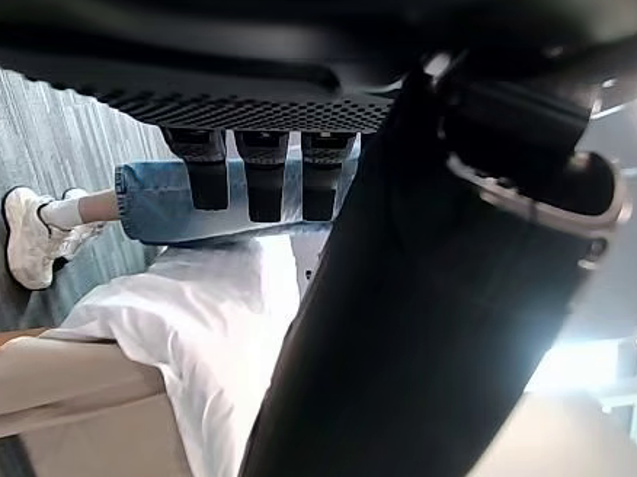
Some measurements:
Which lies at a shorter distance from the camera: point (311, 185) or point (163, 74)?
a. point (311, 185)
b. point (163, 74)
Answer: b. point (163, 74)
If I'm looking through this camera, how far away is point (217, 89)?
a. 225 mm
b. 35 mm
c. 65 mm
d. 121 mm
Answer: c. 65 mm
Depth of point (490, 176) from the viewer?
a. 85 mm
b. 56 mm
c. 24 mm
d. 37 mm
Answer: b. 56 mm
How much farther off is point (13, 210) than point (601, 66)?
a. 1490 mm
b. 815 mm
Answer: b. 815 mm
